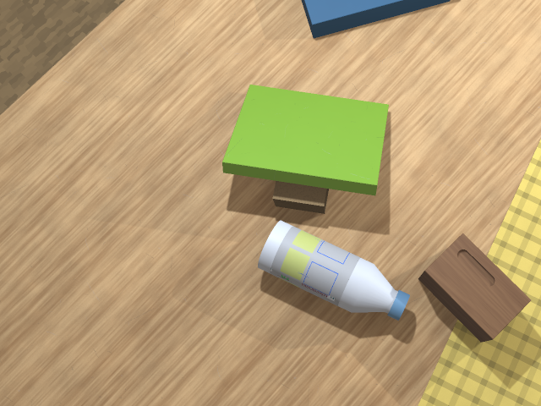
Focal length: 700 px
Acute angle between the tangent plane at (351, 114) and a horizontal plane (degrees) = 28
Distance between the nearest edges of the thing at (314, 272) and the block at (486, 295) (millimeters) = 23
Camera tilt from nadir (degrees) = 15
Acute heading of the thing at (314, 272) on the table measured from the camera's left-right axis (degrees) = 27
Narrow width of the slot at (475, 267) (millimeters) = 12
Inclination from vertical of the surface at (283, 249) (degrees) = 86
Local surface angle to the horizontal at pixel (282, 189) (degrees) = 0
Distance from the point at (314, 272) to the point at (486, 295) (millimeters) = 178
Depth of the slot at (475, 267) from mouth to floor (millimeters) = 3
